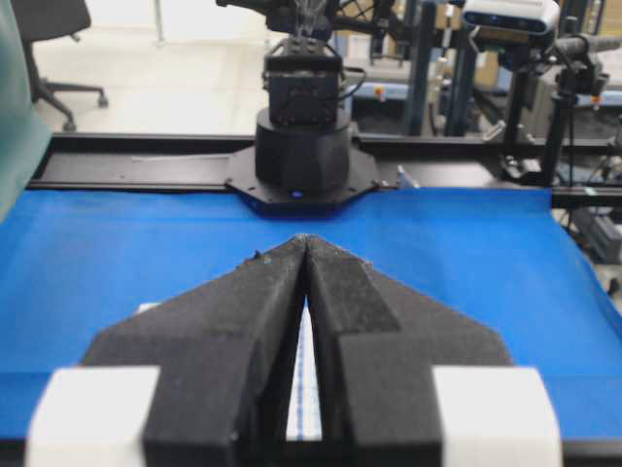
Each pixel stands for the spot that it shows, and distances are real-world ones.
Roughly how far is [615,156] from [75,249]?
2.430 ft

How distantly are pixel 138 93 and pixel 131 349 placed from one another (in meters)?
3.710

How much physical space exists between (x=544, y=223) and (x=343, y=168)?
25.7 centimetres

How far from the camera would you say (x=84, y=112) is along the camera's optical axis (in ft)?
10.800

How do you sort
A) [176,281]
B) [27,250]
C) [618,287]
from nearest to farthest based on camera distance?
[176,281] → [27,250] → [618,287]

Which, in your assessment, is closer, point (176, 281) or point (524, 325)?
point (524, 325)

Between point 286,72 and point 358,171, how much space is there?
18.4 cm

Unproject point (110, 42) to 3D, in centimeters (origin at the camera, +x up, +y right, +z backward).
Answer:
(139.2, -141.2, -458.5)

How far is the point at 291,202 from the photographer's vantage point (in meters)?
0.756

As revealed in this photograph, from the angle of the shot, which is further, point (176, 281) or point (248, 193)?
point (248, 193)

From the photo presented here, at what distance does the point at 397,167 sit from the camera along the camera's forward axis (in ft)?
2.954

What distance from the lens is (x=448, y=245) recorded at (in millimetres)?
713

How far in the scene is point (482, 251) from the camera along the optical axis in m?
0.703

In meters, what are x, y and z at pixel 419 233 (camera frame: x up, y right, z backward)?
(-0.004, 0.142, -0.741)

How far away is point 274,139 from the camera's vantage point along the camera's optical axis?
2.467 ft

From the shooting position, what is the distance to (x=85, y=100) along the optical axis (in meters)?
3.449

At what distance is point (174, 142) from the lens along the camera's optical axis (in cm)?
91.6

